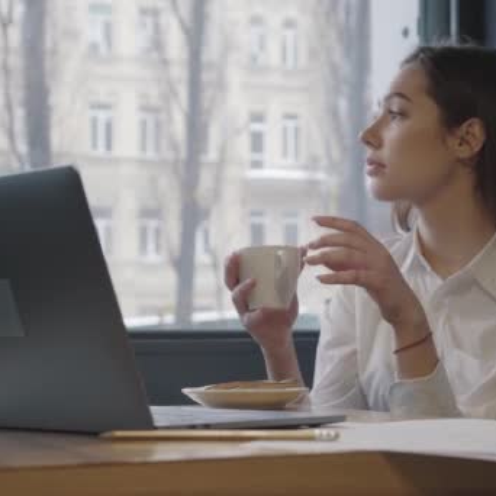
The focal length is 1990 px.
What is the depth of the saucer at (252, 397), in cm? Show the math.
Edge pixels: (182, 393), (307, 393)
Real size across the view ~ 12.0 cm
Size in pixels = 307 - 182 = 125 px
Depth = focal length * real size / size in pixels = 1990 * 12.0 / 125 = 191.0 cm
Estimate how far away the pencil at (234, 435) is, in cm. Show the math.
Edge pixels: (101, 435), (339, 434)
Real size across the view ~ 18.2 cm
Size in pixels = sqrt((339 - 101)**2 + (435 - 434)**2) = 238 px
Depth = focal length * real size / size in pixels = 1990 * 18.2 / 238 = 152.2 cm
